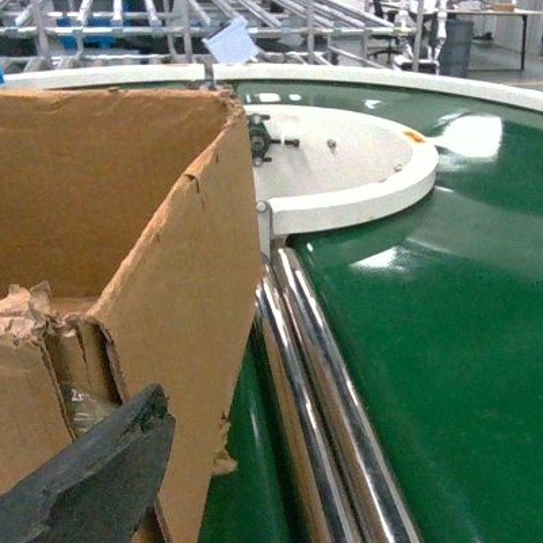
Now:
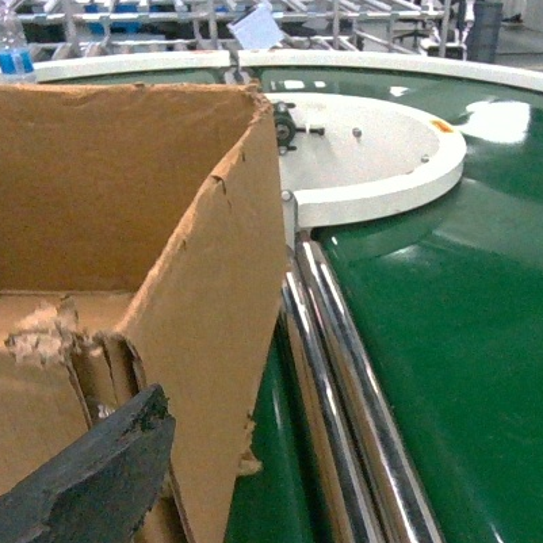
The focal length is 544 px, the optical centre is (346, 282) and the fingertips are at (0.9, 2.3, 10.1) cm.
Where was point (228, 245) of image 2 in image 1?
[202, 243]
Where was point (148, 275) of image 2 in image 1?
[121, 264]
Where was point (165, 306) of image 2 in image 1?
[139, 295]
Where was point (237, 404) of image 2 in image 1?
[212, 403]
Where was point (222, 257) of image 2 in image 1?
[196, 255]
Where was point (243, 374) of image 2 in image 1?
[218, 373]
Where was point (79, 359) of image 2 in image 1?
[52, 341]
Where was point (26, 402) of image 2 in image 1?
out of view
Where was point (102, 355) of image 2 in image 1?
[75, 338]
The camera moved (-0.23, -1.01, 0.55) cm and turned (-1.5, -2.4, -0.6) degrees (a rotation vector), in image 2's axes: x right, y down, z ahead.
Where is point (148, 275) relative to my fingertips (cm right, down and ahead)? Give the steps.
In image 1: (121, 264)
Lens distortion: small
Corrected for the turn = (121, 264) rotated by (1.5, 2.4, 0.6) degrees = (147, 248)
Disparity in y = 248 - 275 = -27 px
Pixels from centre = 248 - 282 = -34 px
Depth = (focal length × move down - pixels from centre × move ahead) / disparity = (544 × (-1.01) - (-34) × 0.55) / (-27) = (-549.44 - (-18.7)) / (-27) = -530.74 / (-27) = 19.7 cm
Right of the camera = (x - centre x) × depth / focal length = (148 - 346) × 19.7 / 544 = -7.2 cm
Down from the camera = (y - centre y) × depth / focal length = (275 - 282) × 19.7 / 544 = -0.3 cm
Offset = (right, down, depth) - fingertips = (-7.2, -0.3, 19.7) - (0.9, 2.3, 10.1) = (-8.1, -2.6, 9.6) cm
Between the fingers? no
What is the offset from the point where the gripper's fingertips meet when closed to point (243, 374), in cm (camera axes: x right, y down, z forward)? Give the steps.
In image 1: (218, 373)
Lens distortion: small
Corrected for the turn = (218, 373) rotated by (1.5, 2.4, 0.6) degrees = (241, 356)
Disparity in y = 356 - 374 = -18 px
Pixels from centre = 356 - 282 = 74 px
Depth = (focal length × move down - pixels from centre × move ahead) / disparity = (544 × (-1.01) - 74 × 0.55) / (-18) = (-549.44 - 40.7) / (-18) = -590.14 / (-18) = 32.8 cm
Right of the camera = (x - centre x) × depth / focal length = (243 - 346) × 32.8 / 544 = -6.2 cm
Down from the camera = (y - centre y) × depth / focal length = (374 - 282) × 32.8 / 544 = 5.5 cm
Offset = (right, down, depth) - fingertips = (-6.2, 5.5, 32.8) - (0.9, 2.3, 10.1) = (-7.1, 3.2, 22.7) cm
Between the fingers? no
